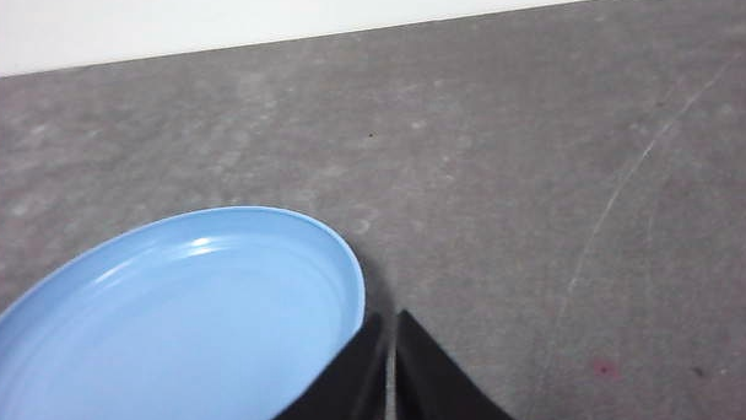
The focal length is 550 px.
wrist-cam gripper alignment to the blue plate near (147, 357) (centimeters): 12.6 to the left, then 11.1 down
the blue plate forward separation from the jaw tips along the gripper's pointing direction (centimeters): 13.6
